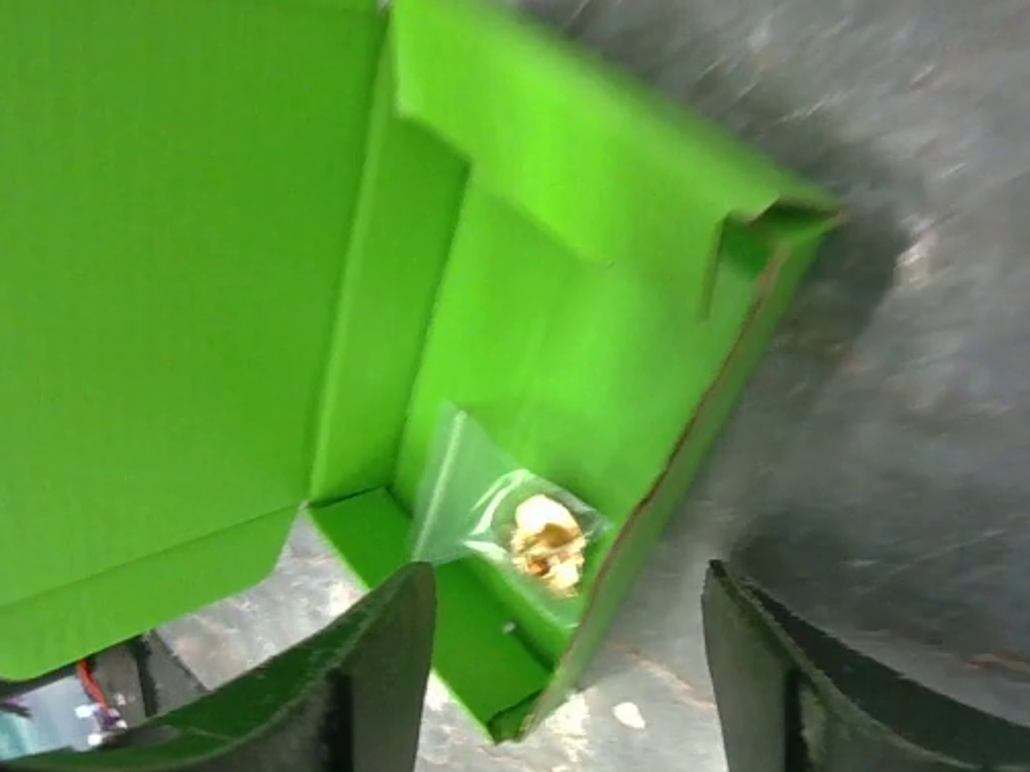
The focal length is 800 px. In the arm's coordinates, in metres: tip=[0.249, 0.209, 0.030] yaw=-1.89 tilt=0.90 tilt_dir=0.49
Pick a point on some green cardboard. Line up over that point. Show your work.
Green cardboard: pixel (244, 231)
Where the gripper would land: (596, 566)
Offset right in the image ≈ -0.049 m
Offset up in the image ≈ 0.064 m
Image right, in the arm's axes = (cos(yaw), sin(yaw)) = (cos(-1.89), sin(-1.89)) = (-0.314, -0.949)
Image up, in the arm's axes = (-sin(yaw), cos(yaw)) = (0.949, -0.314)
Move = offset right × image right + offset up × image up = -0.049 × (-0.314, -0.949) + 0.064 × (0.949, -0.314) = (0.076, 0.026) m
Goal = tip + move = (0.249, 0.209) + (0.076, 0.026) = (0.325, 0.235) m
Length of the move = √(0.076² + 0.026²) = 0.080 m
Lined up already (within 0.02 m)? 0.080 ≥ 0.02, so no
